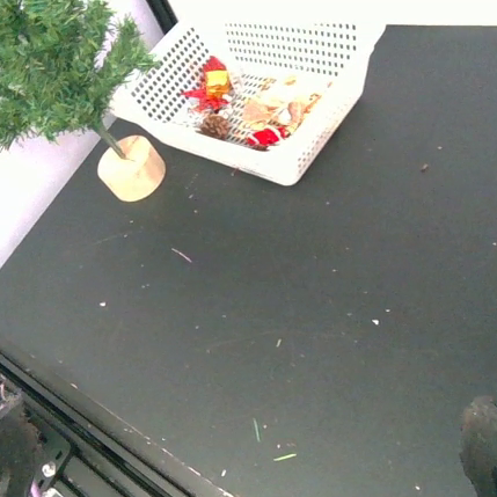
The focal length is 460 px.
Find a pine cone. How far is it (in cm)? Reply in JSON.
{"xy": [216, 125], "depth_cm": 67.5}
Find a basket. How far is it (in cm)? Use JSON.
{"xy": [327, 53], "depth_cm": 65.1}
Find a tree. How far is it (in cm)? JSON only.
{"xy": [51, 52], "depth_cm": 52.8}
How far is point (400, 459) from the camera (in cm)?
40.8
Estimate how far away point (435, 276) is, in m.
0.481
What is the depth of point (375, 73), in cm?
66.7
